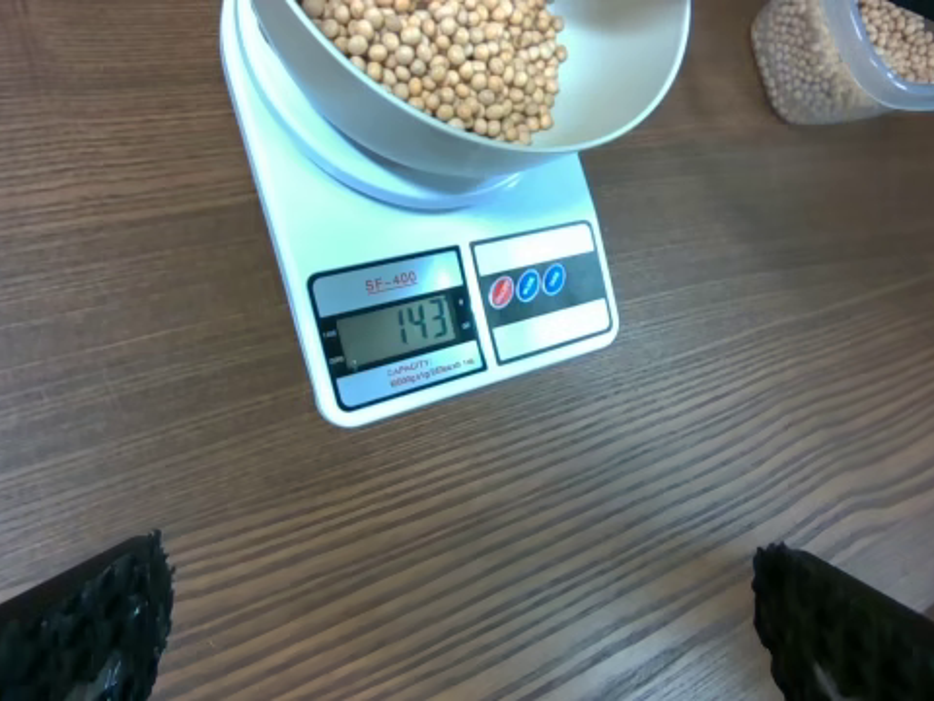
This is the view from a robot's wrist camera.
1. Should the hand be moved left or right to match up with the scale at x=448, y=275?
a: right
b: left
b
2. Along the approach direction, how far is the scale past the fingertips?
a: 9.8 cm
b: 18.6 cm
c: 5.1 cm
b
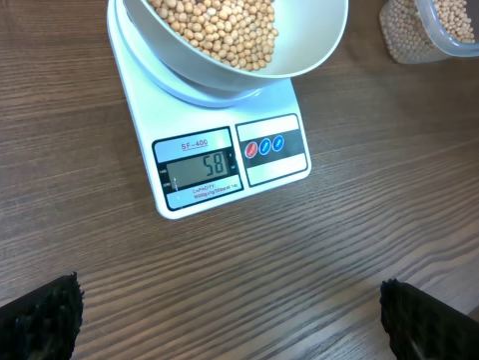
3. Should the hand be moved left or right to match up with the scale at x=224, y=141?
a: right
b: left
b
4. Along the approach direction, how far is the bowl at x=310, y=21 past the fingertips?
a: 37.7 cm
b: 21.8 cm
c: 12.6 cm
b
